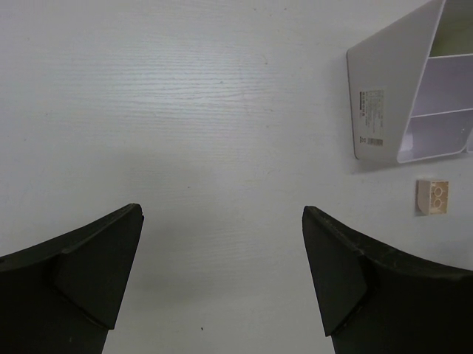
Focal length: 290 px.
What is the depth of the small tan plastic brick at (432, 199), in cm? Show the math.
True size ≈ 4.7 cm
Edges: (432, 180), (432, 214)
Size in pixels = 214 - 180 = 34 px
Distance = focal length × true size / size in pixels = 290 × 4.7 / 34 = 40.1 cm
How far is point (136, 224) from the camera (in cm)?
14.4
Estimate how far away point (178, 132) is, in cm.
32.2
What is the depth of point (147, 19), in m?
0.303
